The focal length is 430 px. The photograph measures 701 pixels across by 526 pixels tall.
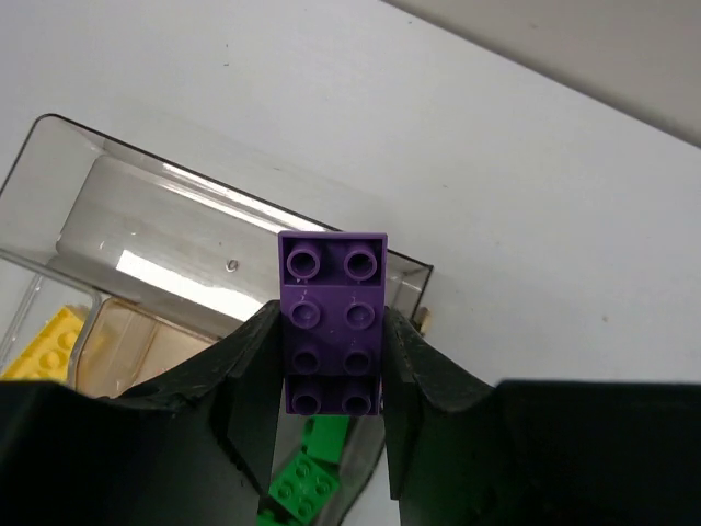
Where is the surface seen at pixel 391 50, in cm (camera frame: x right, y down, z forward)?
(2.9, -15.4, 30.4)

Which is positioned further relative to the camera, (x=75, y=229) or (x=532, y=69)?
(x=532, y=69)

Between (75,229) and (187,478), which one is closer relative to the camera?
(187,478)

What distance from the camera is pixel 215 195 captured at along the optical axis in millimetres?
289

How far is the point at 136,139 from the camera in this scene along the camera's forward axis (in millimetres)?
289

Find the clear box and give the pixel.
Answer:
(133,209)

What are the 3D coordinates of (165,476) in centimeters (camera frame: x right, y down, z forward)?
(-2.5, 2.8, 5.7)

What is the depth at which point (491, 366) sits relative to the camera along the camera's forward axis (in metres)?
0.292

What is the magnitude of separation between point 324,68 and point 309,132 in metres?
0.048

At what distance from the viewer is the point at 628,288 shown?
0.991 feet

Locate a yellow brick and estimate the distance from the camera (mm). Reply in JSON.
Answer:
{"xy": [44, 345], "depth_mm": 262}

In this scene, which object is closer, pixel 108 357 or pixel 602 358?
pixel 108 357

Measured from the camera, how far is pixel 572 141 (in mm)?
307

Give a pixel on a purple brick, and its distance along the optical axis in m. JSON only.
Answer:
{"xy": [334, 318], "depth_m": 0.133}

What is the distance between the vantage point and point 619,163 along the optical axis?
30.8 centimetres

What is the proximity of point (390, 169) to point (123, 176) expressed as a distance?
181mm

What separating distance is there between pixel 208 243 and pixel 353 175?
0.108 meters

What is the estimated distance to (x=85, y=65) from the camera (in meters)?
0.291

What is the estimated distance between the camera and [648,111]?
292mm

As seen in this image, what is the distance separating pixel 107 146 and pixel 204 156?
0.058m
